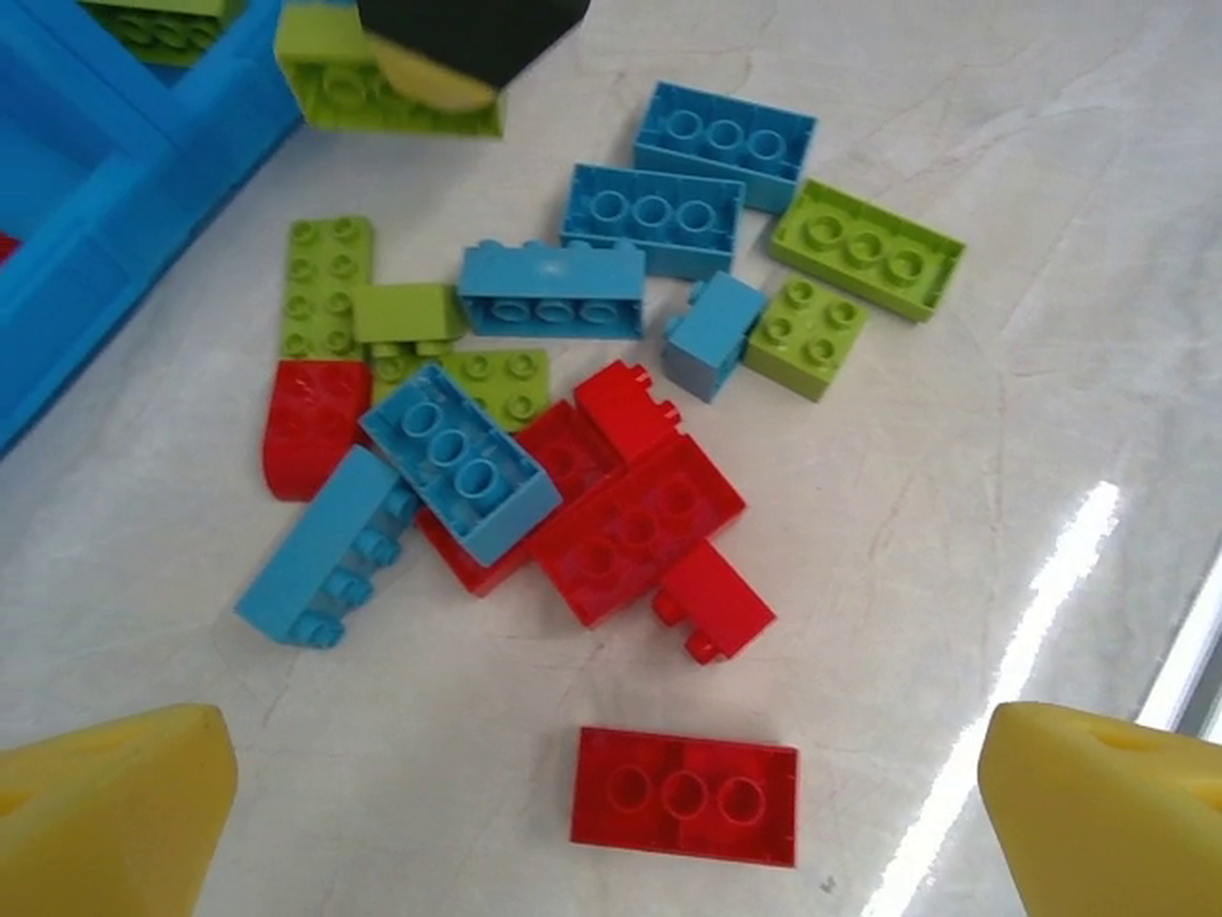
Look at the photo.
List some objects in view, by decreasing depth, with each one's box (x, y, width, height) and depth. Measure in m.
- green toy brick: [281, 216, 93, 143], 0.289 m
- blue toy brick: [634, 82, 183, 132], 0.289 m
- green toy brick: [771, 180, 193, 141], 0.276 m
- green toy brick: [439, 350, 111, 82], 0.267 m
- blue toy brick: [561, 164, 184, 117], 0.267 m
- red toy brick: [262, 361, 110, 140], 0.260 m
- green toy brick: [353, 283, 115, 69], 0.257 m
- green toy brick: [743, 277, 124, 124], 0.257 m
- blue toy brick: [458, 241, 187, 97], 0.256 m
- blue toy brick: [0, 0, 300, 451], 0.251 m
- red toy brick: [418, 401, 203, 197], 0.247 m
- blue toy brick: [663, 273, 105, 128], 0.245 m
- red toy brick: [573, 361, 107, 101], 0.242 m
- red toy brick: [531, 436, 214, 191], 0.235 m
- blue toy brick: [237, 447, 183, 201], 0.230 m
- red toy brick: [653, 541, 122, 124], 0.219 m
- blue toy brick: [361, 365, 200, 200], 0.219 m
- red toy brick: [571, 728, 227, 139], 0.215 m
- green toy brick: [275, 2, 229, 136], 0.208 m

